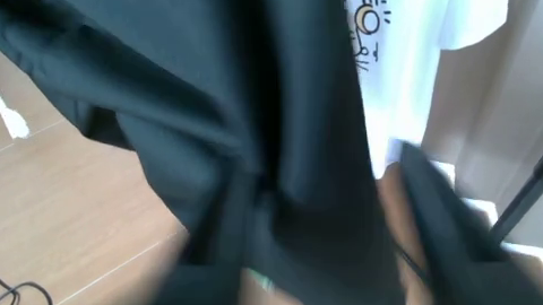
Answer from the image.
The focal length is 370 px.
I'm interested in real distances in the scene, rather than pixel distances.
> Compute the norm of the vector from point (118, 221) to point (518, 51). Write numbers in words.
One hundred twenty-seven centimetres
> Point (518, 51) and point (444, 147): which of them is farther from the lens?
Point (444, 147)
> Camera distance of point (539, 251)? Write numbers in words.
One hundred five centimetres
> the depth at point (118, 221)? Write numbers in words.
One hundred twenty-seven centimetres
